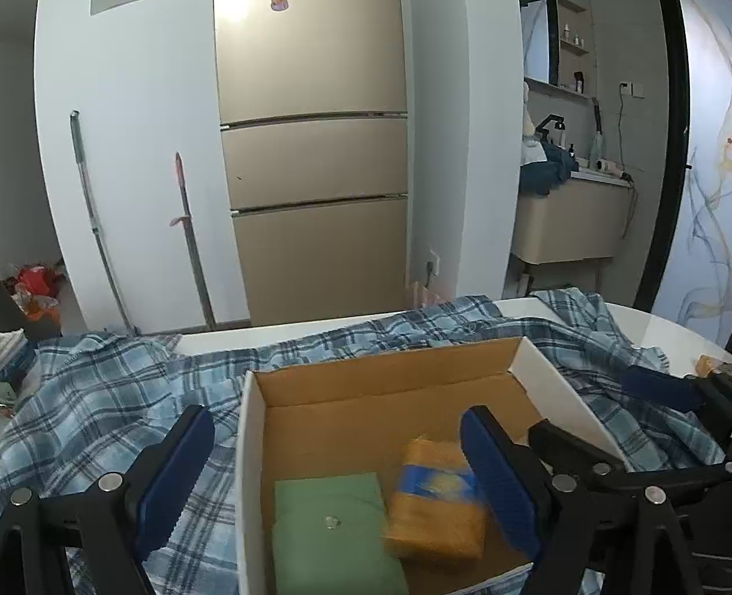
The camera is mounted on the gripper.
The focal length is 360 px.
Work out how far the point at x=436, y=70 is from the camera's viewpoint. Round it.
=> 116 centimetres
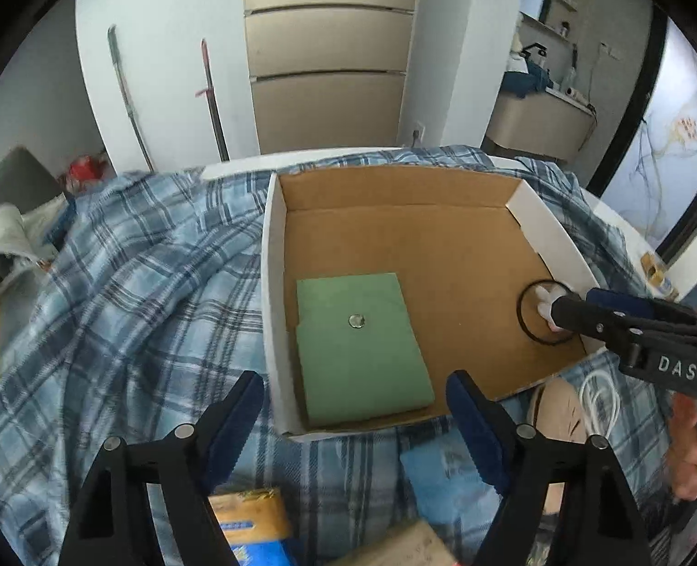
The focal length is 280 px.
Work out how far the point at x=459, y=508 is from the camera's viewpoint. Round it.
=> 9 centimetres
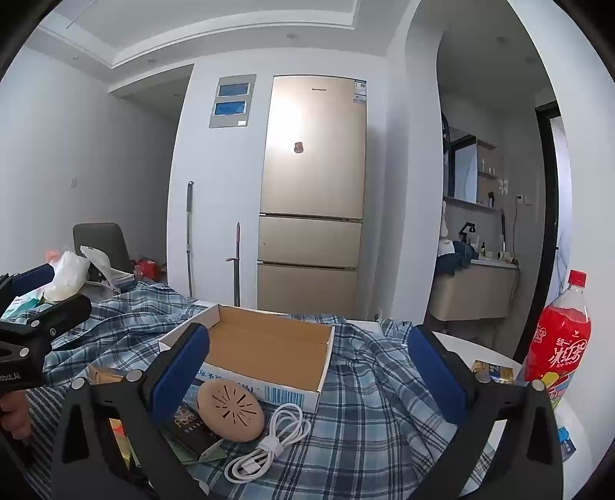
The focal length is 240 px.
Work out how far the point at x=328, y=164 is from the camera's viewpoint. Round it.
=> 112 centimetres
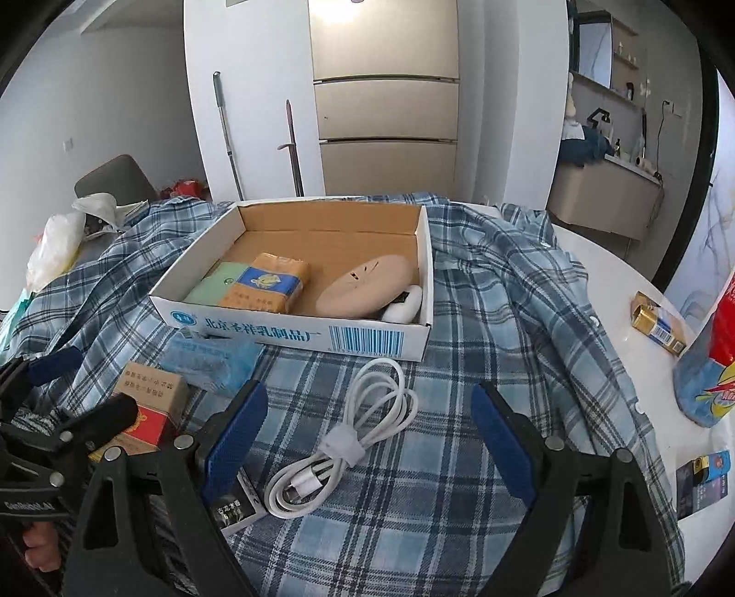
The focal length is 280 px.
Work out how far the point at x=444, y=485 is from the camera's viewpoint. Round it.
=> 13 centimetres
